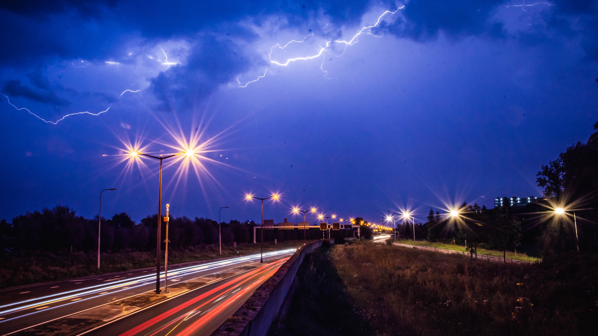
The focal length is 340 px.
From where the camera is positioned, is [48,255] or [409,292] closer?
[409,292]

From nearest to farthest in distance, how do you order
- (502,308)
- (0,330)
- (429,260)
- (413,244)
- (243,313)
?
(243,313) < (0,330) < (502,308) < (429,260) < (413,244)

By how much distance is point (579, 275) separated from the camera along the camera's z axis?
17516 millimetres

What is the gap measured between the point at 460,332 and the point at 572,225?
40719 millimetres

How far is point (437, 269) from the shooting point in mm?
26422

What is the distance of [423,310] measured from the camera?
58.6ft

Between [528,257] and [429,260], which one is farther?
[528,257]

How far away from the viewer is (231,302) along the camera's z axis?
1798cm

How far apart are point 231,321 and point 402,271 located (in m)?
23.3

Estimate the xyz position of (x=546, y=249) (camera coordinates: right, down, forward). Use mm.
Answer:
(29526, 9737, 40438)

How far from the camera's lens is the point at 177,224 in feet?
259

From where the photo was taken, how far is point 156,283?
68.3 ft

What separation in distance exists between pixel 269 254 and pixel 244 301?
48110 millimetres

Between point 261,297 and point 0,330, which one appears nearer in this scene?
point 261,297

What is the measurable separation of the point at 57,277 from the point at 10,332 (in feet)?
70.0

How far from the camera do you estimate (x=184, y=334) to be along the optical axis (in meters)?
12.1

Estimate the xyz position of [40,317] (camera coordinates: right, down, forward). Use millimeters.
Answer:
(-11335, 6581, 14875)

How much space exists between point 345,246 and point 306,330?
49921 mm

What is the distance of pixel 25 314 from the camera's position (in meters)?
15.4

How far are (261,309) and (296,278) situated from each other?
39.9 ft

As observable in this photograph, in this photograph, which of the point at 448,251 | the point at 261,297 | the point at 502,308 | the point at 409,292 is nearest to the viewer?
the point at 261,297

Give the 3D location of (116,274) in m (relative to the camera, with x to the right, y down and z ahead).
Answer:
(-18.53, 10.84, 34.44)

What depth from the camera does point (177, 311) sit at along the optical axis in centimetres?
1598
